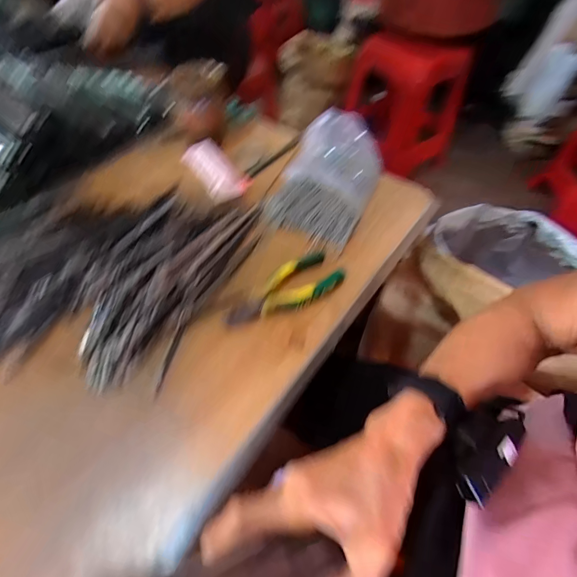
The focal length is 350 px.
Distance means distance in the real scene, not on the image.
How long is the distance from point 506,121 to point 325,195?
1752mm

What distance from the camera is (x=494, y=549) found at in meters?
0.267

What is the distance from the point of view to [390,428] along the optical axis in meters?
0.257

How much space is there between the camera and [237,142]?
664mm

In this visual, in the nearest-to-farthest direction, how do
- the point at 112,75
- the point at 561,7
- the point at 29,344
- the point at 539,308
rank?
the point at 539,308
the point at 29,344
the point at 112,75
the point at 561,7

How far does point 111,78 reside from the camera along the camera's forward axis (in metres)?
0.644

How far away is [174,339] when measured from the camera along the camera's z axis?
0.388 m

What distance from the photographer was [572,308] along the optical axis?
292 mm

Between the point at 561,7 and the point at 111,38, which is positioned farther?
the point at 561,7

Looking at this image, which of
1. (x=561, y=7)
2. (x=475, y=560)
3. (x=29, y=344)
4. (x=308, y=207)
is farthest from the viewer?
(x=561, y=7)

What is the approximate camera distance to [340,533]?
0.727 ft

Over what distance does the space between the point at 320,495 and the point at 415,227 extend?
0.396 m

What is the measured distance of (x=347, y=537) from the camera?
0.724 feet

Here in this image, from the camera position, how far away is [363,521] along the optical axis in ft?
0.737

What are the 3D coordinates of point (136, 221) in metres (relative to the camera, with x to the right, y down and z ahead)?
(-0.203, -0.089, 0.472)

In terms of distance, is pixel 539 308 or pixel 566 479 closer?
pixel 566 479

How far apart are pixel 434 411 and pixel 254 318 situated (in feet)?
0.694

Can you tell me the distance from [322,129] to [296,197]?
0.129m

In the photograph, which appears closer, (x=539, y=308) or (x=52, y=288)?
(x=539, y=308)

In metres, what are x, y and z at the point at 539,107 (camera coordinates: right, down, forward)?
(1.203, -0.867, 1.700)

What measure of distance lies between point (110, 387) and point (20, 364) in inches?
4.30

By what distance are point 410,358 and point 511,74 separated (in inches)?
63.83

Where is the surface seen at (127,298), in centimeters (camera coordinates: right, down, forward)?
(-17.8, 1.1, 39.1)
